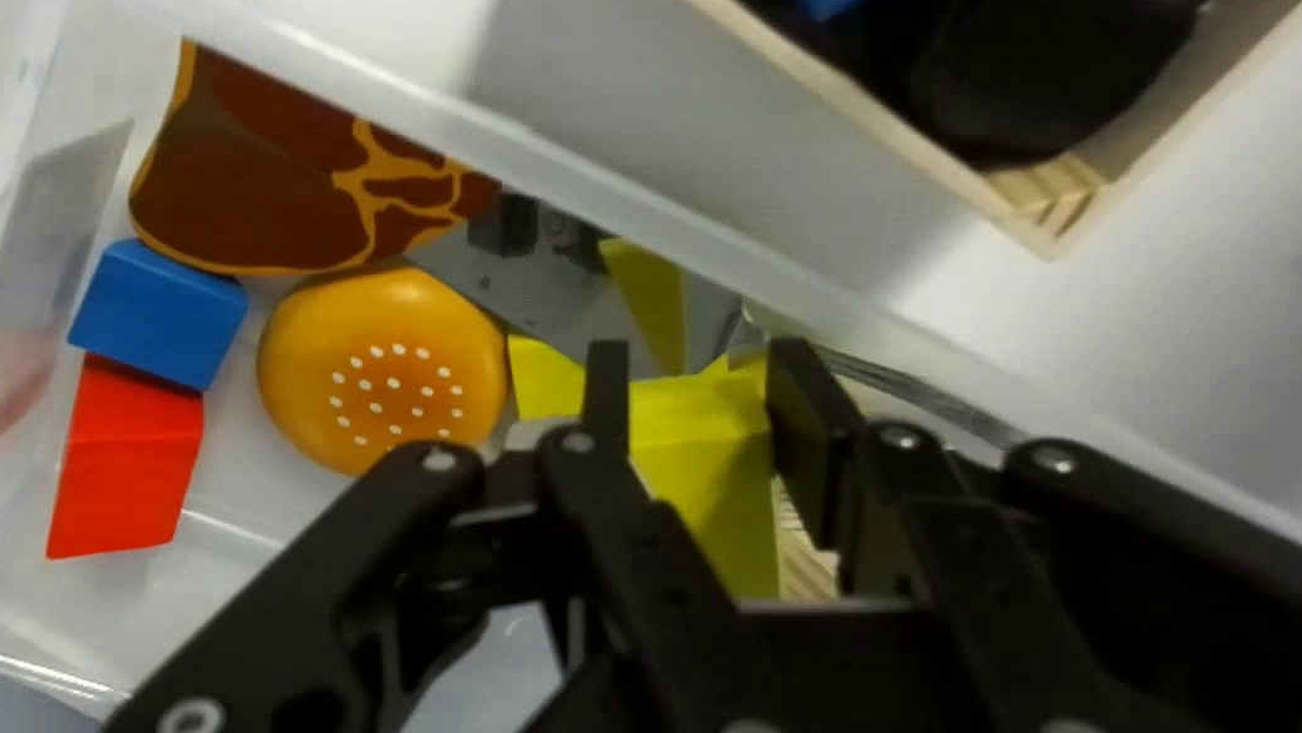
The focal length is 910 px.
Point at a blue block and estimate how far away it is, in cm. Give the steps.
Location: (160, 317)
Edge pixels: (88, 286), (229, 346)
Span in pixels = sqrt((229 - 88)**2 + (346 - 286)**2) = 153 px
Physical span ~ 3.6 cm
Depth = focal length * physical span / span in pixels = 910 * 3.6 / 153 = 21.4 cm
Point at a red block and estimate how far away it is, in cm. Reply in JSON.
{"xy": [128, 458], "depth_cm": 23.4}
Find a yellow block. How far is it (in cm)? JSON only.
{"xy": [712, 458], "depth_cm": 16.2}
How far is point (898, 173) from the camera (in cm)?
24.4
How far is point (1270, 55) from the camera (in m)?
0.17
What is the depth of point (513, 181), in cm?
23.5
